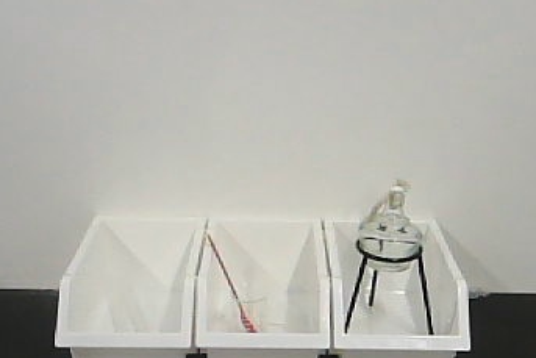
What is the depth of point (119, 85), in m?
0.983
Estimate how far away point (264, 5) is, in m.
0.939
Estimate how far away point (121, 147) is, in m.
1.014
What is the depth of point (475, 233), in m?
1.052
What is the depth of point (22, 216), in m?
1.057
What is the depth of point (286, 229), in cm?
105.0
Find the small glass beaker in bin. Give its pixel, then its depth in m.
(250, 304), 1.043 m
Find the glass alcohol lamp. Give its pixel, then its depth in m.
(391, 246), 0.940 m
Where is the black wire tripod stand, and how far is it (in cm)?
(430, 322), 99.4 cm
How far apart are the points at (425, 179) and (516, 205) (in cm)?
13.2
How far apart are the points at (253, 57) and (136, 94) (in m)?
0.158
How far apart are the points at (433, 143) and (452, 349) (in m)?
0.287
